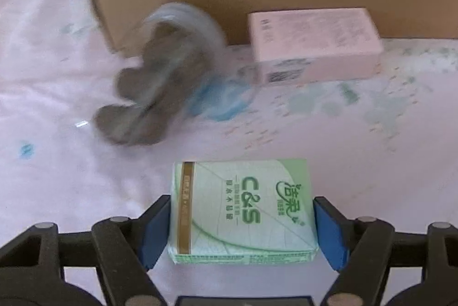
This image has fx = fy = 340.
On screen, must the green packet move down or up to reach the cardboard box located at (297, 45)?

Up

At a 2.5 centimetres opening, is the cardboard box located at (297, 45) narrow enough for the gripper fingers?

Nope

